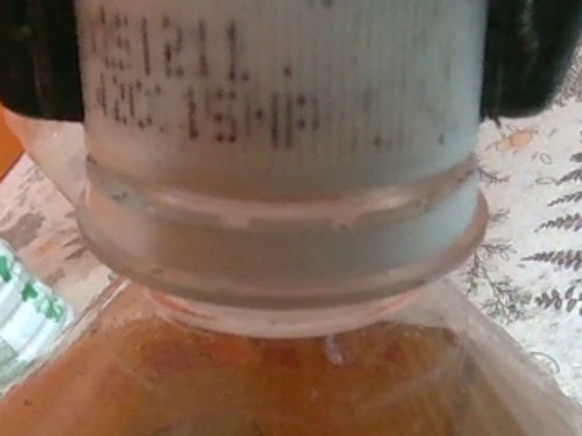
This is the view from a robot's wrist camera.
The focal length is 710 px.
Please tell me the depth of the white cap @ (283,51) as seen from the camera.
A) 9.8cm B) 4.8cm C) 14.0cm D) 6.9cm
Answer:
B
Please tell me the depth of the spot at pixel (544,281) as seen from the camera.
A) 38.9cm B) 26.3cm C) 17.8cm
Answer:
B
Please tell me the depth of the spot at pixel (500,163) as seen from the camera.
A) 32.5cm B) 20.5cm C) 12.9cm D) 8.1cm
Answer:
A
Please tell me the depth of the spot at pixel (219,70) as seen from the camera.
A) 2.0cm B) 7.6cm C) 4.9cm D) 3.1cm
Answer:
C
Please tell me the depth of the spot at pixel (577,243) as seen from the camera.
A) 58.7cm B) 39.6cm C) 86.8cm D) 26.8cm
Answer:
D
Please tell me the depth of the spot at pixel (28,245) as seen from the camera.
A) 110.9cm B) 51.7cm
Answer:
B
